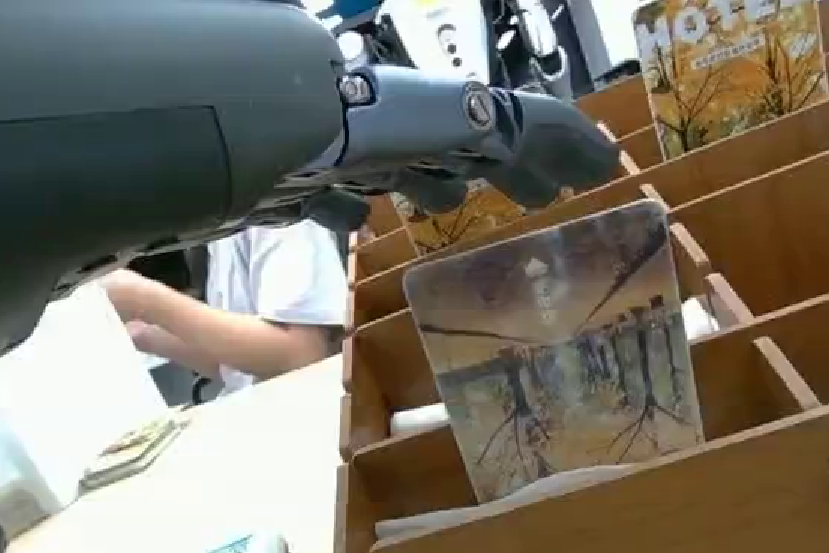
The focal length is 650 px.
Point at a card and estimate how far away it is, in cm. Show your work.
Position in the image: (547, 310)
Edge pixels: (439, 389), (681, 319)
Apparent size = sqrt((681 - 439)^2 + (389 - 319)^2) = 252 px
Physical size ≈ 4.9 cm
Distance from the camera = focal length * physical size / apparent size = 650 * 4.9 / 252 = 12.6 cm
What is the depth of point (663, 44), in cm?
19.1
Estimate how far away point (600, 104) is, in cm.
22.5
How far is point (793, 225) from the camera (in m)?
0.165
